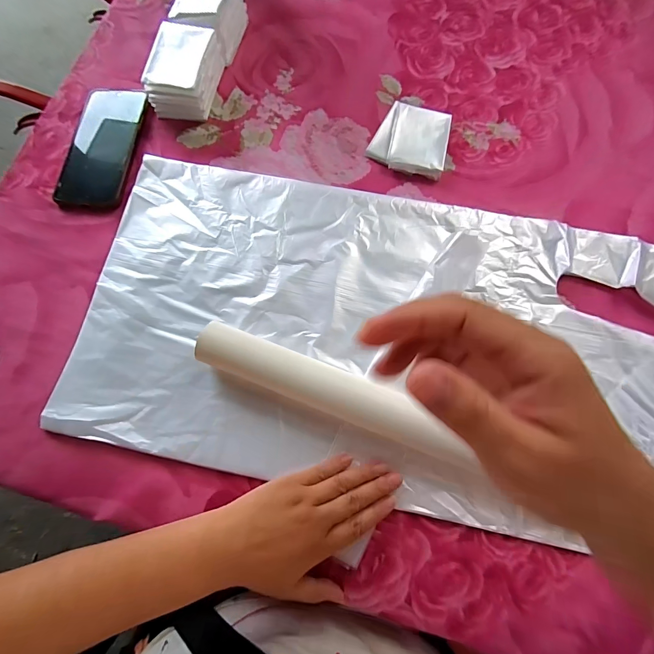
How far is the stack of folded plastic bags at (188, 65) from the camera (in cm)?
41.7
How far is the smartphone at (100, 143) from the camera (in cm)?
42.1
